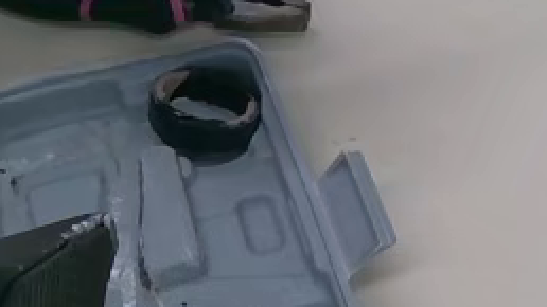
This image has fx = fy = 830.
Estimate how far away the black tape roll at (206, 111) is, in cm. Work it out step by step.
Physical size ≈ 4.2 cm
Edges: (149, 111), (259, 111)
Apparent size = 259 − 149 = 110 px
Depth = focal length × physical size / apparent size = 830 × 4.2 / 110 = 31.7 cm
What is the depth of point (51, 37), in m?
0.364
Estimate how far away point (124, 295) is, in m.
0.282
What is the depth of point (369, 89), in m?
0.352
